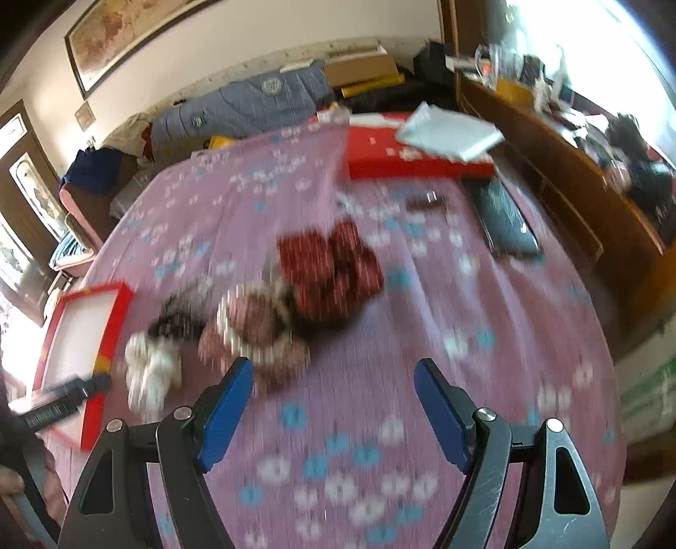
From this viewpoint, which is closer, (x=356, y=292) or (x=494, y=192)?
(x=356, y=292)

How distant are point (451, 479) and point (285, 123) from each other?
1.649m

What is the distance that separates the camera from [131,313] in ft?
0.987

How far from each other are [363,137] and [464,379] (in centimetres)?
40.3

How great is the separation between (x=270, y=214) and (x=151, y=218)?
31.9 centimetres

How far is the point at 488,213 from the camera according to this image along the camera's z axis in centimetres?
28.7

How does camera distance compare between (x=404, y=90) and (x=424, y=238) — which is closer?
(x=424, y=238)

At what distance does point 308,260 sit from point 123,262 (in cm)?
44.0

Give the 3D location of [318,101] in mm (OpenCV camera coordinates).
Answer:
(-86, -1078, 1180)

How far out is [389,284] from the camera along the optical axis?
25.9 centimetres

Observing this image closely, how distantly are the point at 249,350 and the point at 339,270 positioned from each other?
9.1cm

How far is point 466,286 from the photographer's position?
0.793 ft

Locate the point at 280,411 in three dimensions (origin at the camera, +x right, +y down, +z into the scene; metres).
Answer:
(-0.046, 0.103, 0.203)

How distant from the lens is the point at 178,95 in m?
1.296

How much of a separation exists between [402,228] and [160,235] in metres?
0.418

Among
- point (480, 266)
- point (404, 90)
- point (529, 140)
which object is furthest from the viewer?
point (404, 90)

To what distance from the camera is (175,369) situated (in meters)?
0.214

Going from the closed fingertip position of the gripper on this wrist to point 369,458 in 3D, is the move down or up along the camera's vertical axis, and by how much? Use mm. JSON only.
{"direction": "down", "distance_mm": 94}

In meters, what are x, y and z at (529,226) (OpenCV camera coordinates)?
(0.257, -0.085, 0.262)

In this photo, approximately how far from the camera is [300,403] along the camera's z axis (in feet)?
0.674

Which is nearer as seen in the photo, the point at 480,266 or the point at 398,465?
the point at 398,465

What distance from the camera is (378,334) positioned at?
230 millimetres

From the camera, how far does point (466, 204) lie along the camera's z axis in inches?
12.19

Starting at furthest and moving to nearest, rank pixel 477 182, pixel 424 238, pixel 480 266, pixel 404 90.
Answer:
pixel 404 90 > pixel 477 182 > pixel 424 238 > pixel 480 266

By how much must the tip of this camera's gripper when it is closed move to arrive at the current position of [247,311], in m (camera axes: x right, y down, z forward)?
(-0.067, -0.022, 0.063)

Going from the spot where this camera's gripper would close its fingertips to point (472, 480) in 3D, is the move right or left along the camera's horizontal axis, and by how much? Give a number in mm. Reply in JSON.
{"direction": "right", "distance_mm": 31}

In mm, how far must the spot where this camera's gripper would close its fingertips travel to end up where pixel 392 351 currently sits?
104
